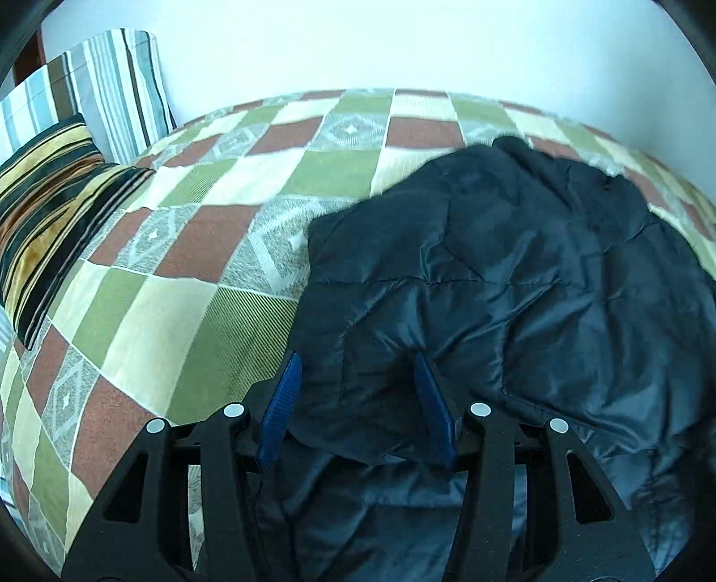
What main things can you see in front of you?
Dark jacket, checked bedspread, striped pillows, gripper fingers
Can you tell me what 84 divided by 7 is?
12
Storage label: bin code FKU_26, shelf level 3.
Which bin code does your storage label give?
The bin code is FKU_26.
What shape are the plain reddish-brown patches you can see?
Four-sided, roughly rectangular
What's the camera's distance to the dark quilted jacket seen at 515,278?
approx. 0.128 m
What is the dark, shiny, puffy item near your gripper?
It is a quilted jacket.
